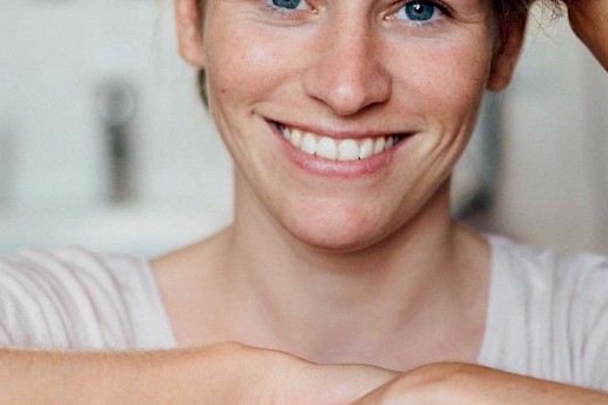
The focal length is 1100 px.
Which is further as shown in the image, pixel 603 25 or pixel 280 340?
pixel 280 340

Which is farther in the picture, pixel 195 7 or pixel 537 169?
pixel 537 169

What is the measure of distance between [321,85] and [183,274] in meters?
0.36

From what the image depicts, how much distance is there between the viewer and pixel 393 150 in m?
1.20

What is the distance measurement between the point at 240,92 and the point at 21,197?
1519mm

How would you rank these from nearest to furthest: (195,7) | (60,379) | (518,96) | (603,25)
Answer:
(60,379), (603,25), (195,7), (518,96)

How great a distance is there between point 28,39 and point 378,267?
4.82 feet

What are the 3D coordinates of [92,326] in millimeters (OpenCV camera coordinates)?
(-234, 137, 1236)

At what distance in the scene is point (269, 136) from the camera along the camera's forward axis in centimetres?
119

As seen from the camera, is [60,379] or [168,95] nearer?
[60,379]

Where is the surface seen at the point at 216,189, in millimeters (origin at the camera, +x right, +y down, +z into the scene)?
(-200, -30, 2534)

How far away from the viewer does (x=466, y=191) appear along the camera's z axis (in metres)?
2.35

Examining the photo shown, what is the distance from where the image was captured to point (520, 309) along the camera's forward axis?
1332 mm

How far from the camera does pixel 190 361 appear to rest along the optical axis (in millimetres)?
938

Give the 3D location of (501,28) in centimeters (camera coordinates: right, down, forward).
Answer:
(22, -20, 125)

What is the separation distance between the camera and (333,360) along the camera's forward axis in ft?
4.41

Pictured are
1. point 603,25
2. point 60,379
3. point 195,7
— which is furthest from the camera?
point 195,7

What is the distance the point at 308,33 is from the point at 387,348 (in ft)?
1.39

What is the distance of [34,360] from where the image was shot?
898mm

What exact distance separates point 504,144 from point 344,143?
1243mm

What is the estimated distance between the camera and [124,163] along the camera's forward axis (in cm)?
251

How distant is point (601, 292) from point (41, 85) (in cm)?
160

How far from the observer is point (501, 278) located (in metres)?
1.36
